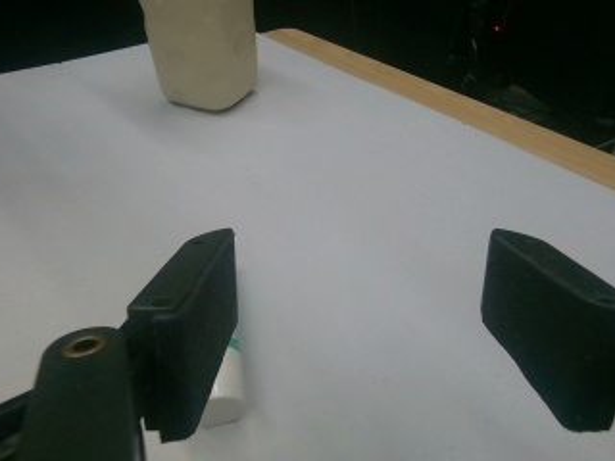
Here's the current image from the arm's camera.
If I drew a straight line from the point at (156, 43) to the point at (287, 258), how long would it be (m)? 0.250
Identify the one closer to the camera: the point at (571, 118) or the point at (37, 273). point at (37, 273)
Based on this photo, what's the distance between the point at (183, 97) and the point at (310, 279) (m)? 0.251
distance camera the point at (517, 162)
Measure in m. 0.351
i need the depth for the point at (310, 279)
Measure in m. 0.252
